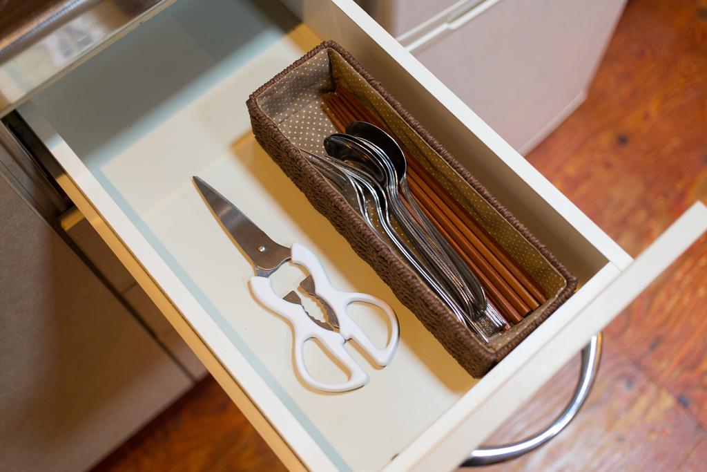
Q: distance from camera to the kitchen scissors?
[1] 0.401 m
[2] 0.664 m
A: 2
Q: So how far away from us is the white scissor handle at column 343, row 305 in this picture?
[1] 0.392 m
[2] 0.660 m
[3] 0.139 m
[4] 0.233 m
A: 2
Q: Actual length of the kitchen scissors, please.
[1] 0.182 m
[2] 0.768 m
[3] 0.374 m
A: 1
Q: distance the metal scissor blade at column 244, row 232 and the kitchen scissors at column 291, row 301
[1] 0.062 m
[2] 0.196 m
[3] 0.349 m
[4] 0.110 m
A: 1
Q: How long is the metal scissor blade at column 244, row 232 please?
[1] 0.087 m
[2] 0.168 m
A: 1
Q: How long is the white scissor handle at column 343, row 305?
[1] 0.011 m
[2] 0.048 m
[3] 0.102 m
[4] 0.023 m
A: 3
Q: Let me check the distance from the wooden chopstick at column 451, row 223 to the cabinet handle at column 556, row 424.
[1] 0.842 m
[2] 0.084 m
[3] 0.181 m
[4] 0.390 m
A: 3
